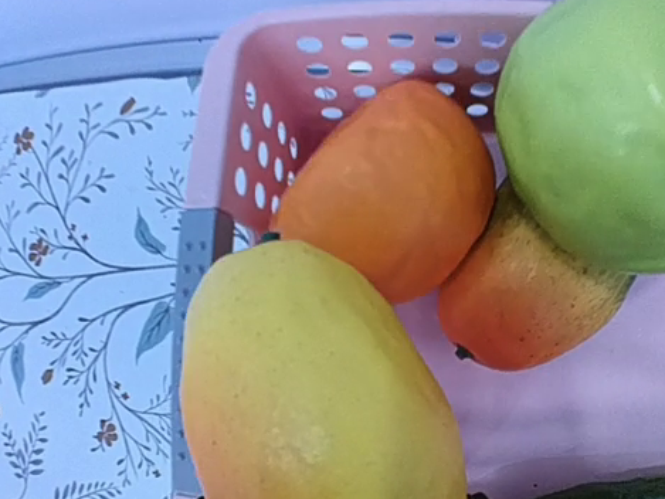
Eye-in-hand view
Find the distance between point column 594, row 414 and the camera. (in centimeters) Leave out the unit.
17.2
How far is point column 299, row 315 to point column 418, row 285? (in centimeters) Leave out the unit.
6.7
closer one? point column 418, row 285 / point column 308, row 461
point column 308, row 461
